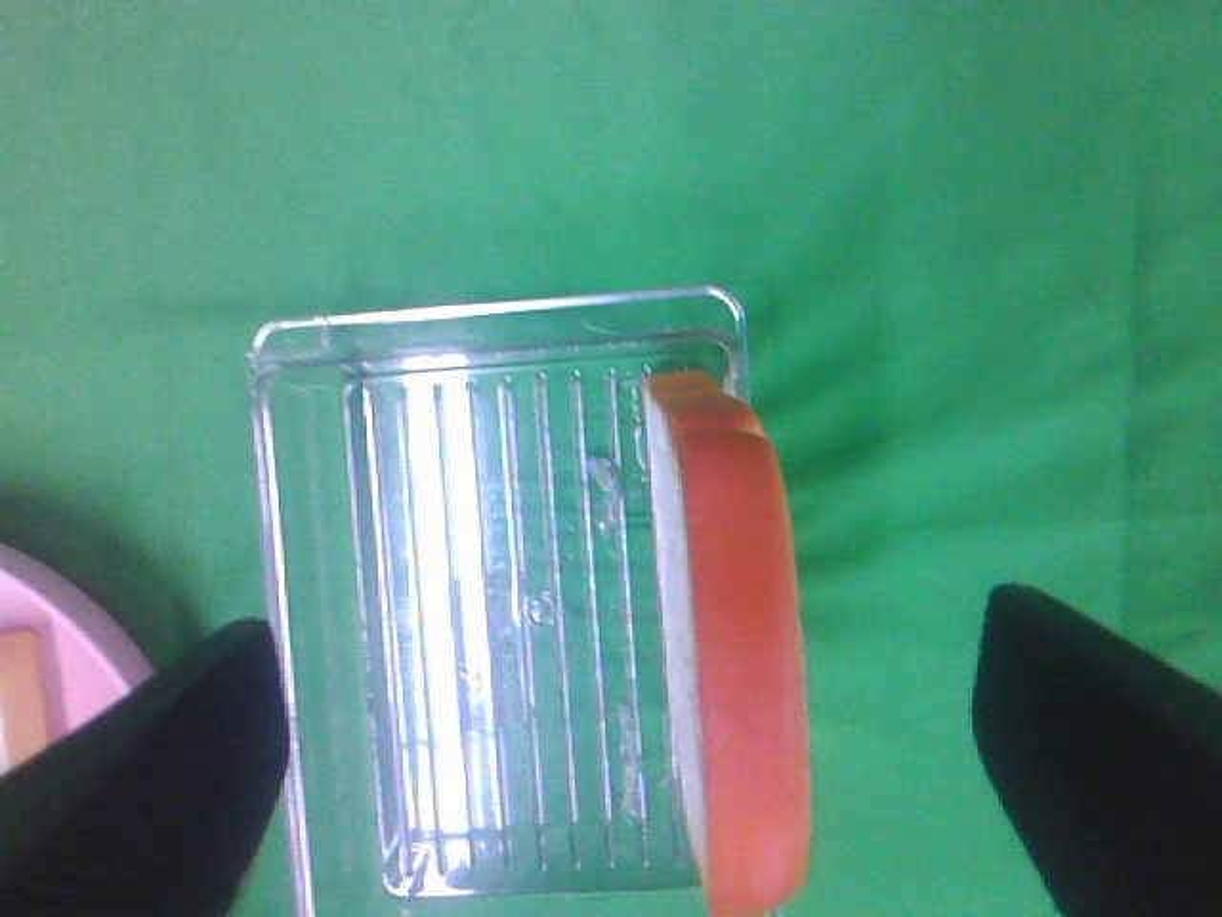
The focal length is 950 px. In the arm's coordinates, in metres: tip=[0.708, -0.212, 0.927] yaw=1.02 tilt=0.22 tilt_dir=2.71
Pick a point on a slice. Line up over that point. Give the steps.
Slice: pixel (736, 667)
Going straight down, the gripper lands at: (612, 436)
Gap right in the image ≈ 0.021 m
Gap up in the image ≈ -0.015 m
Image right, in the arm's axes = (cos(yaw), sin(yaw)) = (cos(1.02), sin(1.02)) = (0.523, 0.852)
Image up, in the arm's axes = (-sin(yaw), cos(yaw)) = (-0.852, 0.523)
Move = gap right × image right + gap up × image up = 0.021 × (0.523, 0.852) + (-0.015) × (-0.852, 0.523) = (0.024, 0.010) m
Goal = tip + move = (0.708, -0.212) + (0.024, 0.010) = (0.732, -0.202) m
Distance to move = √(0.024² + 0.010²) = 0.026 m
Lined up before moving (within 0.02 m)? 0.026 ≥ 0.02, so no
